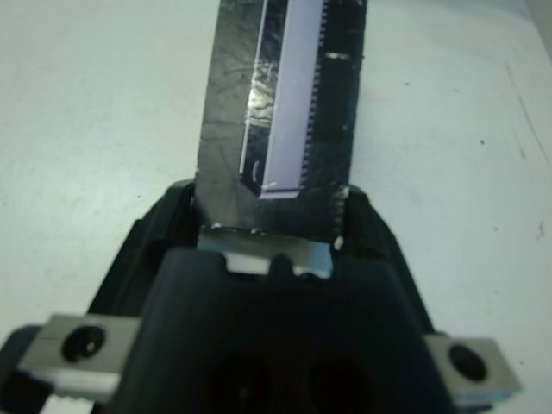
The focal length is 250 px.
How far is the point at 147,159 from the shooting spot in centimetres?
11.2

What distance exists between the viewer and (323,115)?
0.307ft

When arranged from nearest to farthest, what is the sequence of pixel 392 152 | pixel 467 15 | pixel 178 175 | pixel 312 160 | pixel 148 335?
pixel 148 335 < pixel 312 160 < pixel 178 175 < pixel 392 152 < pixel 467 15

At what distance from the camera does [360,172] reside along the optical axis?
13.1 centimetres

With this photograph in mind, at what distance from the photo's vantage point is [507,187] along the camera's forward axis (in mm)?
147

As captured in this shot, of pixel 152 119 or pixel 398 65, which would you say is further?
pixel 398 65

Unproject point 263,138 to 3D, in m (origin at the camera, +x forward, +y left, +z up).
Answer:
(0.094, -0.001, 0.026)

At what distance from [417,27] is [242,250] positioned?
0.641 ft

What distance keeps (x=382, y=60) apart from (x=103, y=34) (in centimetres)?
15.7

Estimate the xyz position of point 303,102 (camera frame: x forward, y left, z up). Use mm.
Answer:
(94, -16, 39)

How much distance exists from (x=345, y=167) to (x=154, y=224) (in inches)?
2.63

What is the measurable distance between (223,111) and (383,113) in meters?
0.098

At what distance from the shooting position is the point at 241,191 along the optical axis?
0.092 m

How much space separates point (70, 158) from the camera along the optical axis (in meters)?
0.106

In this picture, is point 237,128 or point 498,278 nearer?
point 237,128

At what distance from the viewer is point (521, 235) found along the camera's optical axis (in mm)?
139

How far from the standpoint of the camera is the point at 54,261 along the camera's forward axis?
0.309ft

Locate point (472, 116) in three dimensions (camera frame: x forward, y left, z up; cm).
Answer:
(15.8, -13.3, 5.8)

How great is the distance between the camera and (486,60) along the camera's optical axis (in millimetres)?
178

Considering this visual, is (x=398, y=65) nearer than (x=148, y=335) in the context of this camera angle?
No

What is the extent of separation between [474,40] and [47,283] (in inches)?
11.63

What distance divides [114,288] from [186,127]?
3.19 inches

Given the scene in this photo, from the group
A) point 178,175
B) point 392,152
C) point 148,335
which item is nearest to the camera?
point 148,335
